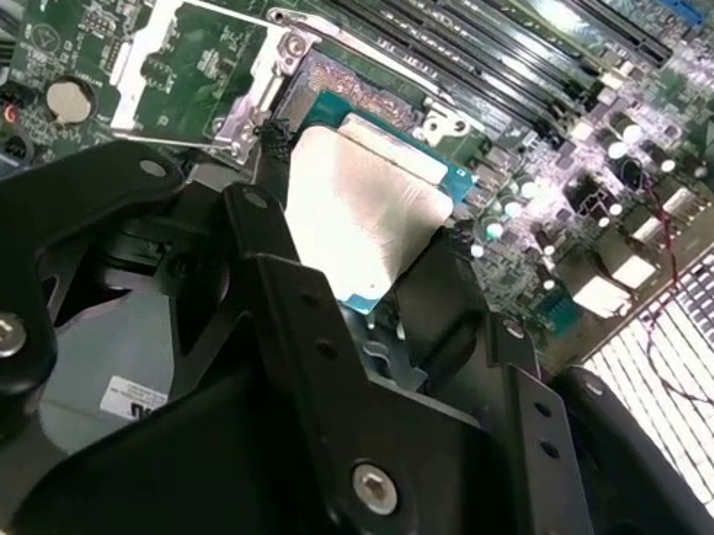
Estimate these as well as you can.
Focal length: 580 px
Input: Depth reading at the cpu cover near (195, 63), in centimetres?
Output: 24.6 cm
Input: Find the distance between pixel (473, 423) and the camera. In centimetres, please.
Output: 9.5 cm
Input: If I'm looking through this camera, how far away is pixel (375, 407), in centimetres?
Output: 7.3 cm
